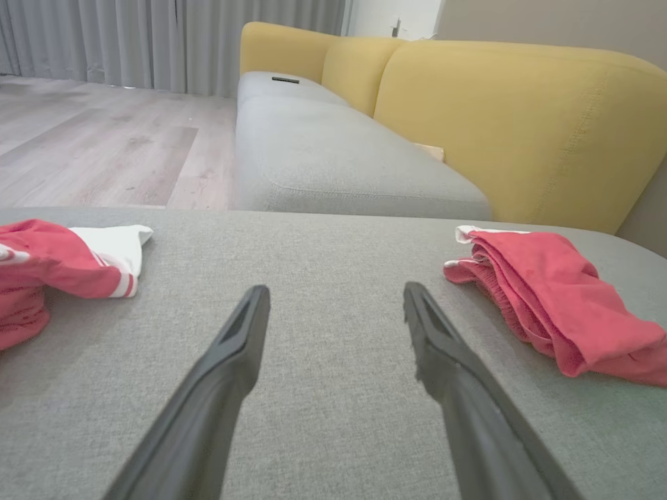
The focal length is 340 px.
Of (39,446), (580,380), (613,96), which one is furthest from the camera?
(613,96)

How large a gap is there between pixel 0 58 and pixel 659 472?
4.465 m

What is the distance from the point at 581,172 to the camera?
706 millimetres

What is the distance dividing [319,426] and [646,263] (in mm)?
586

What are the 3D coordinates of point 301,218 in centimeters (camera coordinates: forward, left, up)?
(45.4, 4.3, 4.2)

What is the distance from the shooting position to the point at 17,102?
216.8cm

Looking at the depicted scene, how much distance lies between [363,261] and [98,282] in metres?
0.229

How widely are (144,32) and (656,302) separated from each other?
12.837 ft

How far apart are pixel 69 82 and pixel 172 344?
3919 mm

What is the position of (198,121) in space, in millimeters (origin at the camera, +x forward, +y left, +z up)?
(2402, 945, 898)

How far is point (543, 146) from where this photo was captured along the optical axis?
72.8cm

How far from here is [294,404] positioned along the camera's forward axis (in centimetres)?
20.4

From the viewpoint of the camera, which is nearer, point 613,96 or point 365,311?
point 365,311

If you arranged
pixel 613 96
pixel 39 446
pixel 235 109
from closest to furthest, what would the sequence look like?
pixel 39 446 < pixel 613 96 < pixel 235 109

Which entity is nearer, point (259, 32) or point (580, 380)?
point (580, 380)

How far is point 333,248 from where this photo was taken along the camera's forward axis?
371mm

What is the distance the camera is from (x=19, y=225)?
250mm

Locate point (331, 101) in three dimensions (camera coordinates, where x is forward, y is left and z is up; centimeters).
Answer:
(159.5, 0.7, 68.6)

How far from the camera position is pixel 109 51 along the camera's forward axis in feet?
9.938

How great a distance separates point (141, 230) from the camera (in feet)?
1.036

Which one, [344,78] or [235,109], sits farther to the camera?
[235,109]

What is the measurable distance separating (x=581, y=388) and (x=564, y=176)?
2.009ft

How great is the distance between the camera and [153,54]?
3.125 meters
